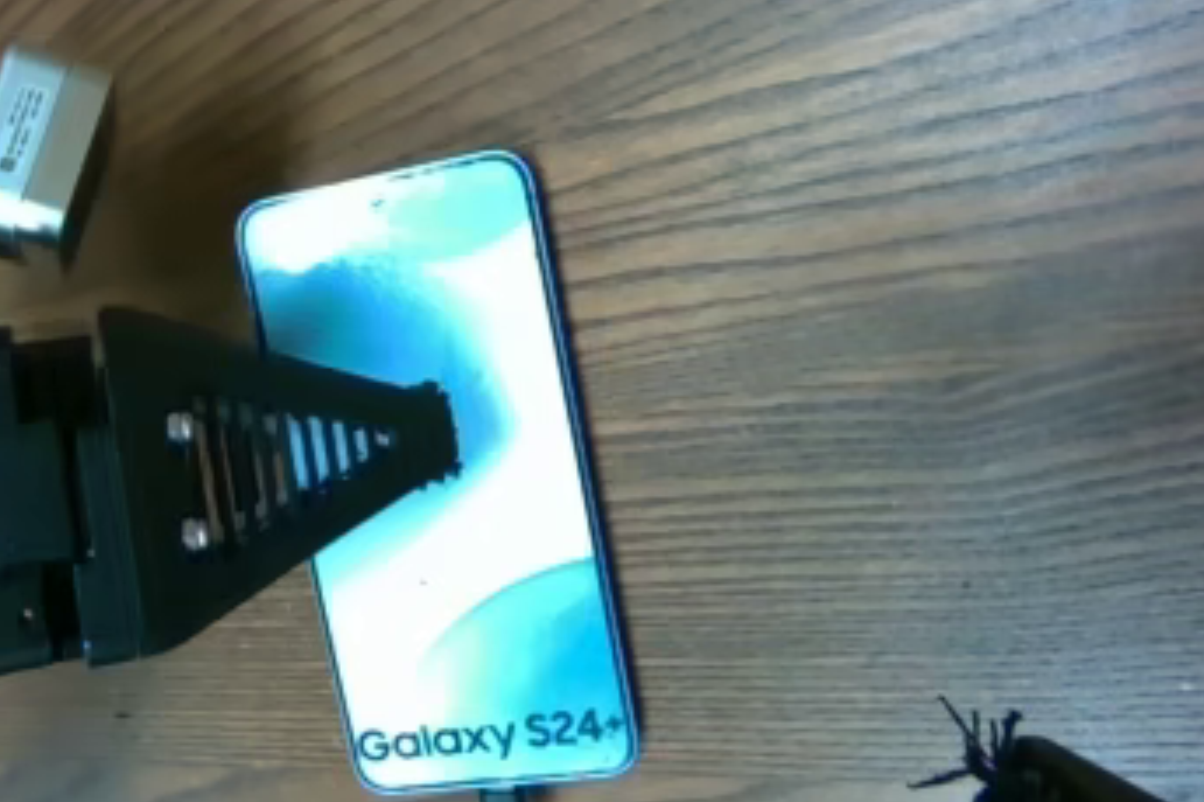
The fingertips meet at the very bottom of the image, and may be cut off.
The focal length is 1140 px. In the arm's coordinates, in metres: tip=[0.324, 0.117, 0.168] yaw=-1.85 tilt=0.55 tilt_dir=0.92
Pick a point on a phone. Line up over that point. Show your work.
Phone: pixel (400, 257)
Going straight down, the gripper lands at: (852, 370)
Offset right in the picture ≈ -0.110 m
Offset up in the picture ≈ 0.017 m
Picture right, in the arm's axes = (cos(yaw), sin(yaw)) = (cos(-1.85), sin(-1.85)) = (-0.276, -0.961)
Picture up, in the arm's axes = (-sin(yaw), cos(yaw)) = (0.961, -0.276)
Move = offset right · picture right + offset up · picture up = -0.110 · (-0.276, -0.961) + 0.017 · (0.961, -0.276) = (0.047, 0.101) m
Target = tip + move = (0.324, 0.117) + (0.047, 0.101) = (0.371, 0.218) m
Length of the move = √(0.047² + 0.101²) = 0.111 m
Lined up to begin with (within 0.02 m)? 0.111 ≥ 0.02, so no
